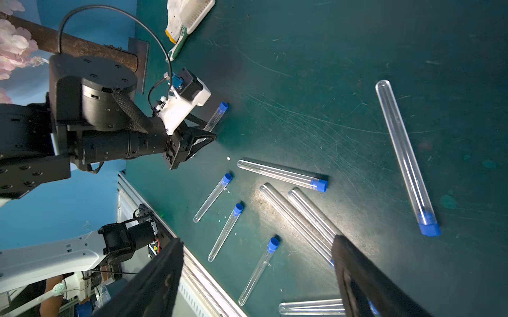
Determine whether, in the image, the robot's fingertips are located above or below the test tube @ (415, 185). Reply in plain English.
The robot's fingertips appear below the test tube @ (415, 185) in the image.
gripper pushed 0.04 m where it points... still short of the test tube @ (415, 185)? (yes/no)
yes
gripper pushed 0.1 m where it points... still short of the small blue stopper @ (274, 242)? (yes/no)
yes
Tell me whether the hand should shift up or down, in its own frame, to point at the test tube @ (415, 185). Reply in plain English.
For pointing at the test tube @ (415, 185), the required vertical shift in the gripper's frame is down.
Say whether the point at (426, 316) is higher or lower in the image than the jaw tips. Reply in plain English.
The point at (426, 316) is lower in the image.
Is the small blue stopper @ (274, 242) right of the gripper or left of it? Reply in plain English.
From the hand's current position, the small blue stopper @ (274, 242) is to the right.
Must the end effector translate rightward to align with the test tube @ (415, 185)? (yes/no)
yes
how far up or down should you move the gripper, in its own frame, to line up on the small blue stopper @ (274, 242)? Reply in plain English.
In gripper coordinates, the vertical correction needed to align with the small blue stopper @ (274, 242) is 0.175 m down.
